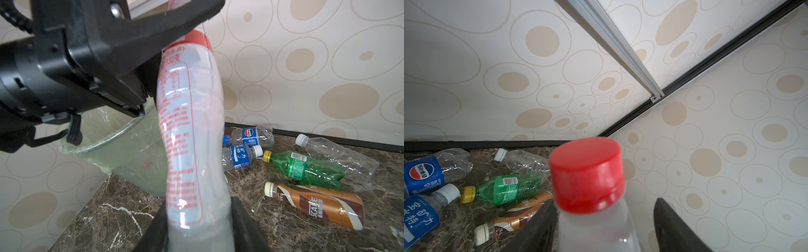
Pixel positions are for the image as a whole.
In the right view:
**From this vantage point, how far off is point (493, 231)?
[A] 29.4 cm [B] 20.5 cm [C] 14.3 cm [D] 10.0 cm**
[A] 29.4 cm

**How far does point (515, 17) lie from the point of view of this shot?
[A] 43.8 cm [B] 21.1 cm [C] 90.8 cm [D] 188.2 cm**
[B] 21.1 cm

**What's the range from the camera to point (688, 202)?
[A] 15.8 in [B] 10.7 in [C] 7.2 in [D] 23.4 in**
[D] 23.4 in

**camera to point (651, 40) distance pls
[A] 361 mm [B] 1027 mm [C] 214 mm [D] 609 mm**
[A] 361 mm

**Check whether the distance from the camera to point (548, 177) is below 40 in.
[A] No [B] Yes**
[B] Yes

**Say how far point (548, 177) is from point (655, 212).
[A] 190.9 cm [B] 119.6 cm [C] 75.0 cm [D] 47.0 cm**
[D] 47.0 cm

